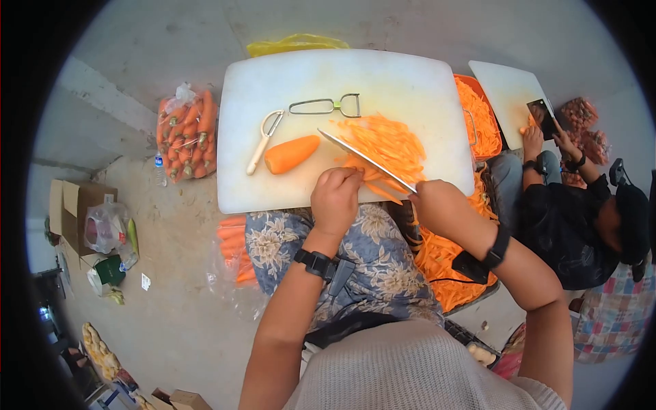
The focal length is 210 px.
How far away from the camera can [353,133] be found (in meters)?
0.385

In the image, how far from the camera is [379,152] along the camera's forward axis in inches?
14.98

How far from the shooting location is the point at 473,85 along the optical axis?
518mm

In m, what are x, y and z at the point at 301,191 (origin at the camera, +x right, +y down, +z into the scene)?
(-0.085, -0.047, 0.386)

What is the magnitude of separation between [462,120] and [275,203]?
46.0 centimetres

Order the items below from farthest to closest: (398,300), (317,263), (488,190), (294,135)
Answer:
1. (488,190)
2. (398,300)
3. (294,135)
4. (317,263)

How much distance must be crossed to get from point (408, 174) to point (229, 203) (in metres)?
0.362

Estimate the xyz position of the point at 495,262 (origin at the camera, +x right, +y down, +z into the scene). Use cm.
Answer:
(20.1, 6.2, 22.7)

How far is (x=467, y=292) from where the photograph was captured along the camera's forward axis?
0.592m

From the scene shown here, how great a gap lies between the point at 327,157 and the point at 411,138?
174mm

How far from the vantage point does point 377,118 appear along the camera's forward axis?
0.382m

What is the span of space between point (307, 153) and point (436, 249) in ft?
1.509

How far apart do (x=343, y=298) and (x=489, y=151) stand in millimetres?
620

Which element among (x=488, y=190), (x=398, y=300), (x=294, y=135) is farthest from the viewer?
(x=488, y=190)

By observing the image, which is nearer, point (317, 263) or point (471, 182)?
point (317, 263)

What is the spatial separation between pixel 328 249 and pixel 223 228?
1.475 feet

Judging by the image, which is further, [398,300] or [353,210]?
[398,300]

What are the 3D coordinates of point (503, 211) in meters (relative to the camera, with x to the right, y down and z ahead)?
(0.547, -0.020, 0.582)

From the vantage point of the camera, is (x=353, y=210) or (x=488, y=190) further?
(x=488, y=190)

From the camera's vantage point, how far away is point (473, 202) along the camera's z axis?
0.590 m

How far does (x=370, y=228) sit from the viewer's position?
0.407 meters

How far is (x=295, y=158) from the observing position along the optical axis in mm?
353

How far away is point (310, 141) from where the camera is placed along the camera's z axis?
1.189 ft
